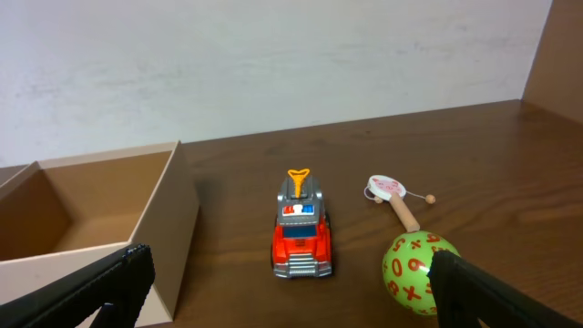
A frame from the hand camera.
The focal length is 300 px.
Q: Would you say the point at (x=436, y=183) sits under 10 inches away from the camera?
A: no
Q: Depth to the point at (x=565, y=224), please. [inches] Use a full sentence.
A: The camera sees the point at (x=565, y=224) at a depth of 12.7 inches.
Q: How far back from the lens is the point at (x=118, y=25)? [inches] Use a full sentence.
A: The distance from the camera to the point at (x=118, y=25) is 19.9 inches.
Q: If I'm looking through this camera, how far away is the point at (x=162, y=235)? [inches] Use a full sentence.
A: Judging by eye, the point at (x=162, y=235) is 11.0 inches from the camera.
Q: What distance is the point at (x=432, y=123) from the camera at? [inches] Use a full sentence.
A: The range from the camera to the point at (x=432, y=123) is 22.9 inches.
